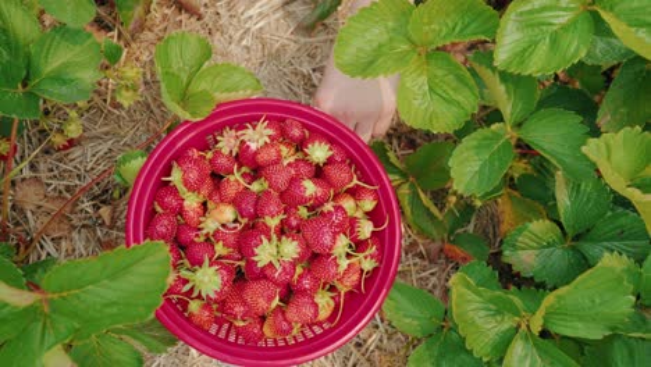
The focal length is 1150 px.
Judge whether the green leaf at (110, 287) lies more than 0.42 m away from the camera. Yes or no?
yes
What's the depth of the point at (348, 306) in this frame (metres)? Round it. Answer in a sentence.
It's about 1.07 m away.
Straight-line distance, the point at (320, 211) to the green leaf at (110, 287) (metres)? Round it. Tell me briefly.
Close to 0.28 m.
Please compute the straight-line distance between the point at (269, 285) and the point at (296, 135). (Unit: metres) Round it. Tell me briefly.
Roughly 0.14 m.
From this vantage point, how far off is the point at (320, 211) (metres)? Round it. Answer in a sentence.
That's 1.06 m.
Estimate the camera's range to the point at (296, 135). (Unit: metres) Round it. Tell me briefly.
Roughly 1.07 m.
depth of the point at (269, 285)
(Unit: metres) Round it. Tell me briefly.
Roughly 1.03 m.
